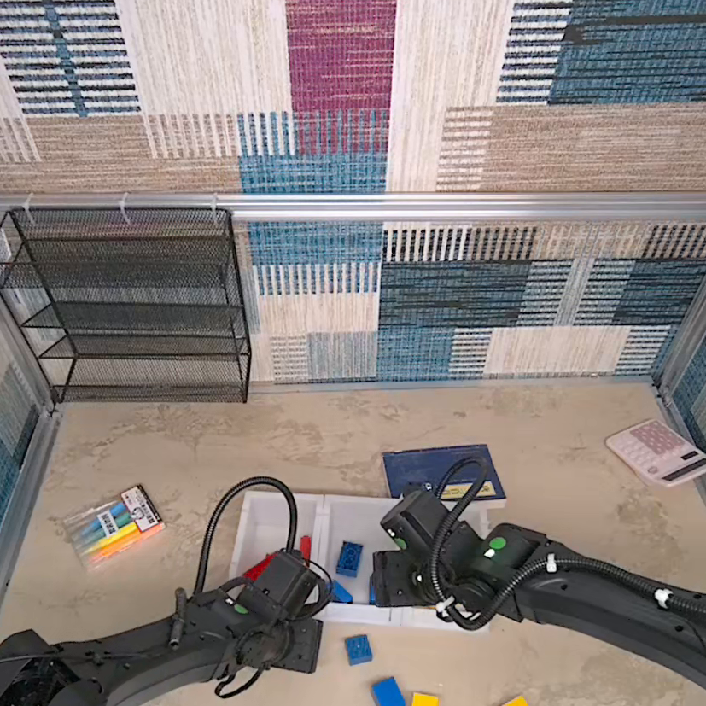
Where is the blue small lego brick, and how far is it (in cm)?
(358, 648), 89.0 cm
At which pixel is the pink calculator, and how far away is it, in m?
(669, 458), 1.088 m
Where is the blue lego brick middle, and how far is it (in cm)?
(387, 693), 84.4 cm
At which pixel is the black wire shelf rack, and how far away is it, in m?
(108, 303), 1.112 m
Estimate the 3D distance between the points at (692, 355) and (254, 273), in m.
0.805
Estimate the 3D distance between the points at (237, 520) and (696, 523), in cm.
72.8
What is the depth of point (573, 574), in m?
0.553
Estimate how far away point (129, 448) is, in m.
1.153
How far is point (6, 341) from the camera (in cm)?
111.8
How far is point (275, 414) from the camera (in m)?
1.187
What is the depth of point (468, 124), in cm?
89.0
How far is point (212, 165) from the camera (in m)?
0.925
